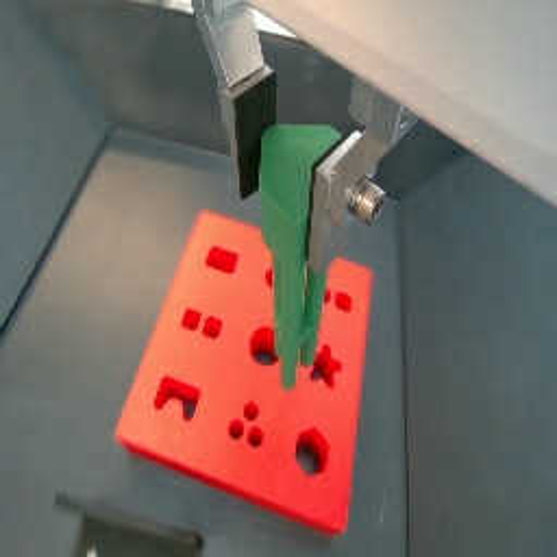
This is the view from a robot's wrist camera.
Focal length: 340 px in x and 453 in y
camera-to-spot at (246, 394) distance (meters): 0.352
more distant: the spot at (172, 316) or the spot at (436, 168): spot at (436, 168)
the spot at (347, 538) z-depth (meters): 0.350
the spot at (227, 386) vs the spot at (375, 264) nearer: spot at (227, 386)
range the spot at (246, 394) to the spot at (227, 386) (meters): 0.022
